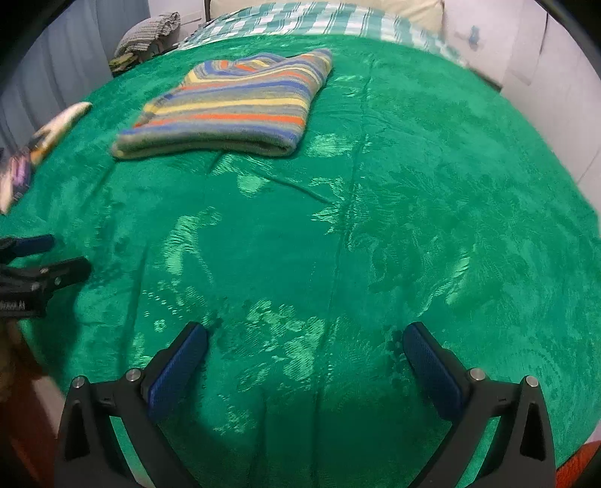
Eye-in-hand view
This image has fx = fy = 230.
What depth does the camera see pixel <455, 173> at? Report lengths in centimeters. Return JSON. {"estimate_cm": 14.5}
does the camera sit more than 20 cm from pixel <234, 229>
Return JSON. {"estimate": false}
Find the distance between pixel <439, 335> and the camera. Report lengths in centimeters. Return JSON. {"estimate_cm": 9.6}
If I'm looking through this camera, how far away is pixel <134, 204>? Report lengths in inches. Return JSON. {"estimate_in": 5.4}
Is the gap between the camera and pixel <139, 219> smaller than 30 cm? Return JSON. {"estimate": true}
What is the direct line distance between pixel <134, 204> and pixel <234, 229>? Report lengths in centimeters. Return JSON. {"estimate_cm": 9.3}
